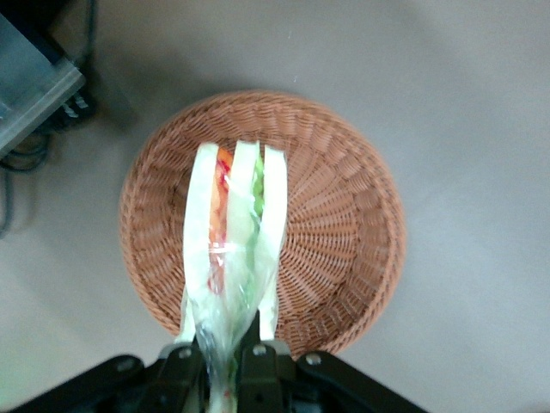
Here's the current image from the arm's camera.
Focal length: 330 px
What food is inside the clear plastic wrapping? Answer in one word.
Sandwich

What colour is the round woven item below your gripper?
Reddish brown

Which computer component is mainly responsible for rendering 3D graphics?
The graphics card (GPU)

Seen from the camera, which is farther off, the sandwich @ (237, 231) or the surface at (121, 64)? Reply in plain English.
Of the sandwich @ (237, 231) and the surface at (121, 64), the more distant from the viewpoint is the surface at (121, 64).

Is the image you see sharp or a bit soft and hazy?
A bit soft and hazy

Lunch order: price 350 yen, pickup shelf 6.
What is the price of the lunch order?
350 yen

